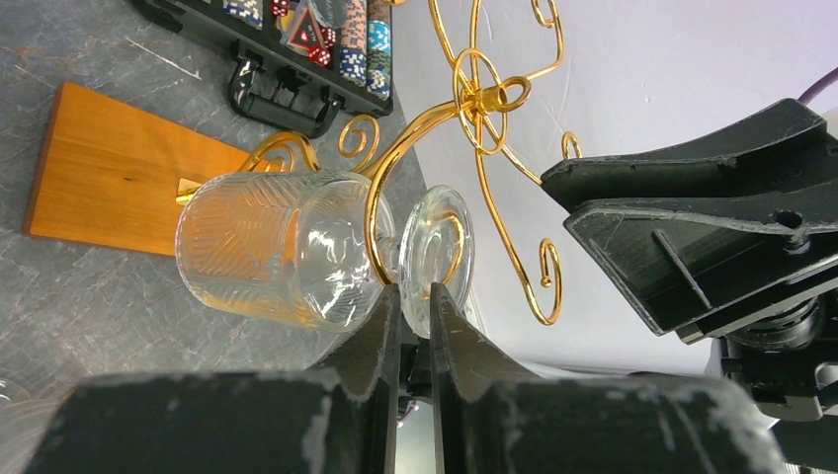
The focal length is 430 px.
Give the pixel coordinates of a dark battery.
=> I'd need a view that shows the dark battery, and this one doesn't.
